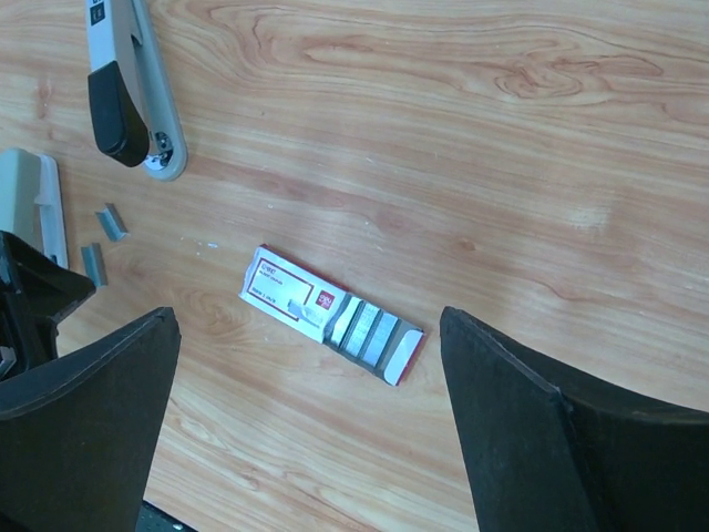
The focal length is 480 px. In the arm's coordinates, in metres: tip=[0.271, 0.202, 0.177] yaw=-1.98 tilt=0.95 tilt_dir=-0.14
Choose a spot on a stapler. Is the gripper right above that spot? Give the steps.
Stapler: at (135, 121)
Going straight down, the gripper lands at: (392, 296)
Error right in the picture ≈ -0.157 m
Error up in the picture ≈ 0.115 m
Picture right, in the arm's axes = (cos(yaw), sin(yaw)) = (cos(-1.98), sin(-1.98)) = (-0.398, -0.917)
Picture up, in the arm's axes = (-sin(yaw), cos(yaw)) = (0.917, -0.398)
Move = error right * picture right + error up * picture up = -0.157 * (-0.398, -0.917) + 0.115 * (0.917, -0.398) = (0.168, 0.098) m
Target = tip + move = (0.271, 0.202) + (0.168, 0.098) = (0.439, 0.300) m
Distance to move = sqrt(0.168^2 + 0.098^2) = 0.194 m
Lined up (within 0.02 m)? 0.194 >= 0.02, so no
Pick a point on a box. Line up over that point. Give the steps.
Box: at (288, 293)
Going straight down, the gripper lands at: (392, 296)
Error right in the picture ≈ -0.065 m
Error up in the picture ≈ 0.002 m
Picture right, in the arm's axes = (cos(yaw), sin(yaw)) = (cos(-1.98), sin(-1.98)) = (-0.398, -0.917)
Picture up, in the arm's axes = (-sin(yaw), cos(yaw)) = (0.917, -0.398)
Move = error right * picture right + error up * picture up = -0.065 * (-0.398, -0.917) + 0.002 * (0.917, -0.398) = (0.028, 0.059) m
Target = tip + move = (0.271, 0.202) + (0.028, 0.059) = (0.299, 0.261) m
Distance to move = sqrt(0.028^2 + 0.059^2) = 0.065 m
Lined up before the move (within 0.02 m)? 0.065 >= 0.02, so no
